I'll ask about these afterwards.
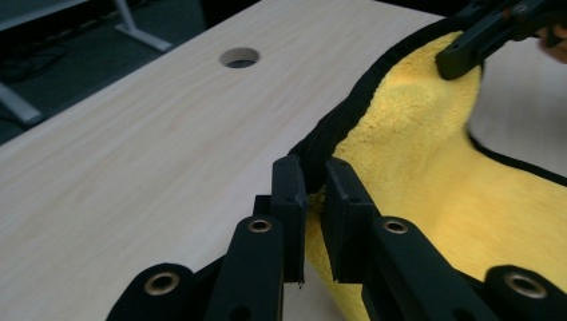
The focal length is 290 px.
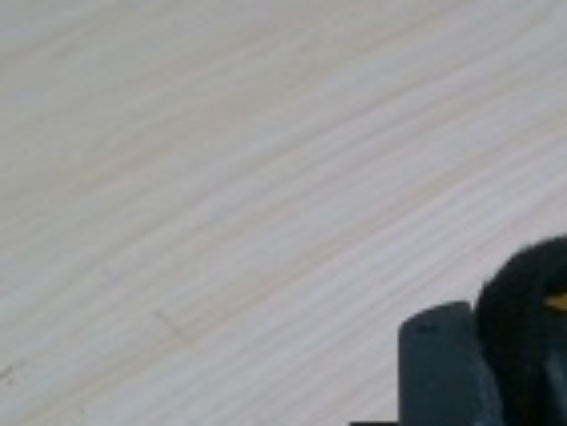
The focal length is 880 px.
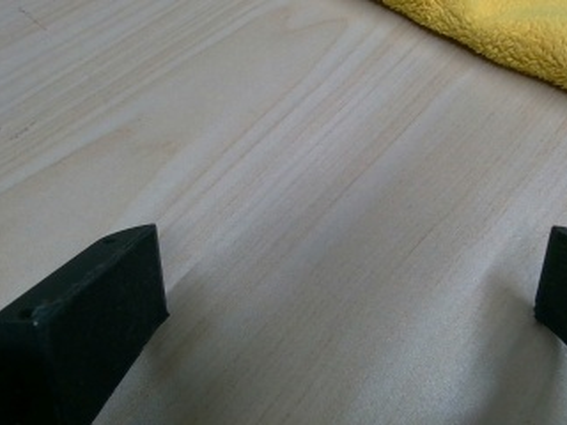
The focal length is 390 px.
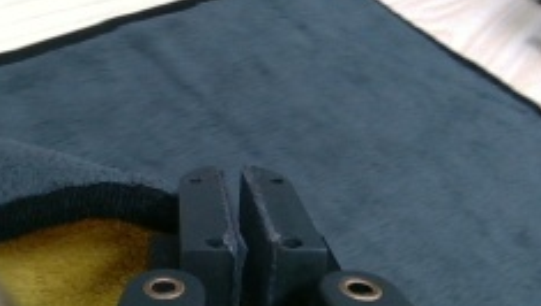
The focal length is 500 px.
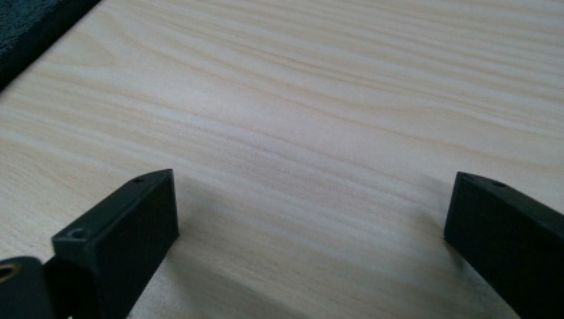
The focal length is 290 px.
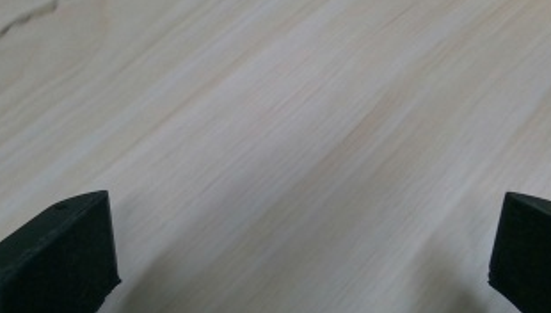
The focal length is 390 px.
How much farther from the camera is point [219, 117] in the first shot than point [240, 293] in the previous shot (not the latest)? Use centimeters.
19.6 centimeters.
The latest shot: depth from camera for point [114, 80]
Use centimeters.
13.6 centimeters.
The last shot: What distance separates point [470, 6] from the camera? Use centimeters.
15.6 centimeters.
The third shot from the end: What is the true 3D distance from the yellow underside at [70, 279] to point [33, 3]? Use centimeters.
16.0 centimeters.
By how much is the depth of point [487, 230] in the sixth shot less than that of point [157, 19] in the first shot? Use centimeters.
191.7 centimeters.
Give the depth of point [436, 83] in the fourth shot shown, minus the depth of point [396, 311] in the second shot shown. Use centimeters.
6.1 centimeters.
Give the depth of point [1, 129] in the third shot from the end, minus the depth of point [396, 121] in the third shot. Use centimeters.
5.3 centimeters.
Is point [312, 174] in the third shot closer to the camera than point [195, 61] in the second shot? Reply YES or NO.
YES.
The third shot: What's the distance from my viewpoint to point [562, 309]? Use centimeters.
7.5 centimeters.
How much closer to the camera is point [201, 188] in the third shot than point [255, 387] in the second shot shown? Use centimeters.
11.6 centimeters.
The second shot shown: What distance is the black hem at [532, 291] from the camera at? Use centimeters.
9.6 centimeters.
